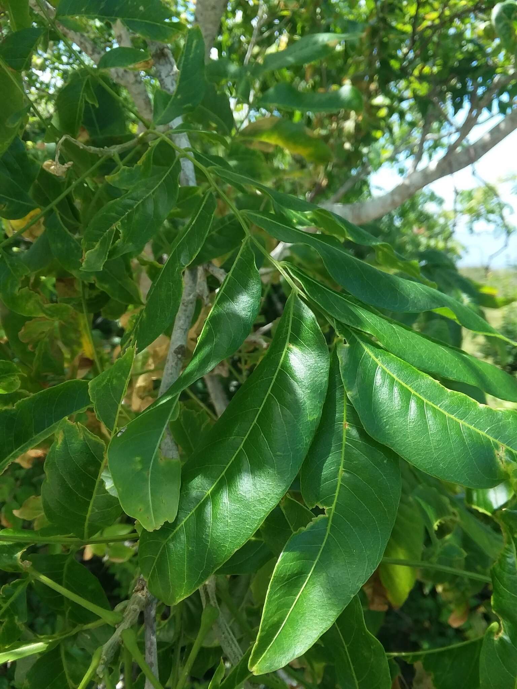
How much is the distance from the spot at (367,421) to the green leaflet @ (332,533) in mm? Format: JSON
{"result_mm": 37}
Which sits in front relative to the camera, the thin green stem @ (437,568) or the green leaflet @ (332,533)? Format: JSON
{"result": "green leaflet"}
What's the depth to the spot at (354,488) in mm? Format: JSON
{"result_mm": 209}
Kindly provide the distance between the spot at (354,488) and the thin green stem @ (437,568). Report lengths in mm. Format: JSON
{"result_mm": 103}
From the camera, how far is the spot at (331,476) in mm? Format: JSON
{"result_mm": 212}
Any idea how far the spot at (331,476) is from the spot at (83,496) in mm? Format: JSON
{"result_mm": 93}
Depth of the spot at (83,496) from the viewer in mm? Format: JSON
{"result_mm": 238}
